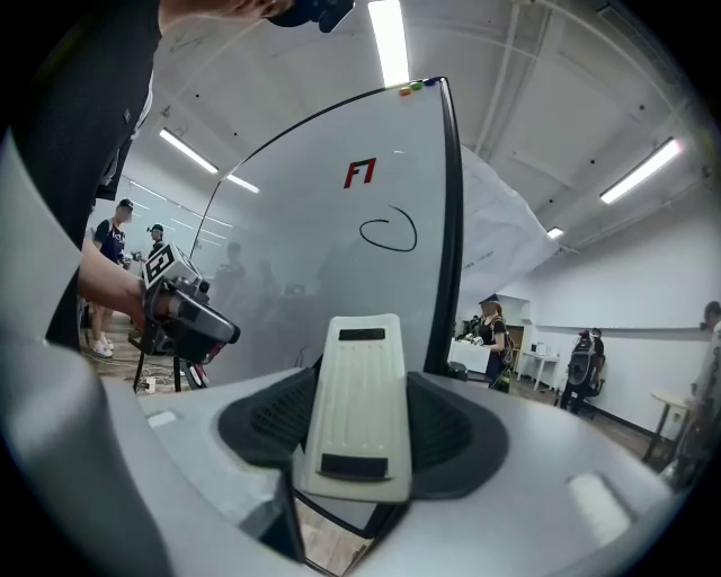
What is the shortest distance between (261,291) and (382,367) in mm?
286

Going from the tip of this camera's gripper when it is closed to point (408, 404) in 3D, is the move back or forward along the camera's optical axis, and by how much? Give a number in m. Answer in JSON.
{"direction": "back", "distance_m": 0.025}

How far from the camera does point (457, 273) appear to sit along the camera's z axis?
161mm

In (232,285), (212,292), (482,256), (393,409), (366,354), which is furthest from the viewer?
(212,292)

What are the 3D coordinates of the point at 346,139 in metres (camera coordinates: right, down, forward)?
(-0.030, -0.312, 0.292)

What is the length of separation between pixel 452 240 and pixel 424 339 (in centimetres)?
11.1

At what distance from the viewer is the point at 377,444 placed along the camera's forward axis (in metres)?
0.066

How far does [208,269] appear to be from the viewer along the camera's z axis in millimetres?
483

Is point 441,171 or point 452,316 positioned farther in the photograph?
point 441,171

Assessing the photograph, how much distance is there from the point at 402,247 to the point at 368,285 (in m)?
0.061

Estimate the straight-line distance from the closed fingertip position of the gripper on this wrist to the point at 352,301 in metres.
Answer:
0.107

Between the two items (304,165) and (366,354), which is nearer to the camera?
(366,354)

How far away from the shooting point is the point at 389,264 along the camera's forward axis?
19.7 centimetres

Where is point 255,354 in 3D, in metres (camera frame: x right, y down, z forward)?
(-0.193, 0.124, 0.270)

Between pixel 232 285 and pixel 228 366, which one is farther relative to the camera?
pixel 232 285

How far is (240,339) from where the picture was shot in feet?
0.995

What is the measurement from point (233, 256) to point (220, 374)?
1.029ft

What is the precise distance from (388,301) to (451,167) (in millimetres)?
200

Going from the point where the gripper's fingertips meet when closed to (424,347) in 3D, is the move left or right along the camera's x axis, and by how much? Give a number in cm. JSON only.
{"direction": "right", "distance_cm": 7.2}

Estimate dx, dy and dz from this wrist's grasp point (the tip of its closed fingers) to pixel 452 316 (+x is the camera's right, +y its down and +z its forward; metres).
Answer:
(0.098, -0.024, 0.050)

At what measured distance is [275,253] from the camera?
0.298 metres

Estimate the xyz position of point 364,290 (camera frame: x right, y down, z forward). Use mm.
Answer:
(4, 4, 204)

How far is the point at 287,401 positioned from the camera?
65 mm

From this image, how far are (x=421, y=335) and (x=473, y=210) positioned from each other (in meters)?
0.174

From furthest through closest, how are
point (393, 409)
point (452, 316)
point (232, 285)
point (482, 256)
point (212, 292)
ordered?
point (212, 292)
point (232, 285)
point (482, 256)
point (452, 316)
point (393, 409)

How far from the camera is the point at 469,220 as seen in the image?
0.617ft

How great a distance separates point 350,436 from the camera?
0.071 m
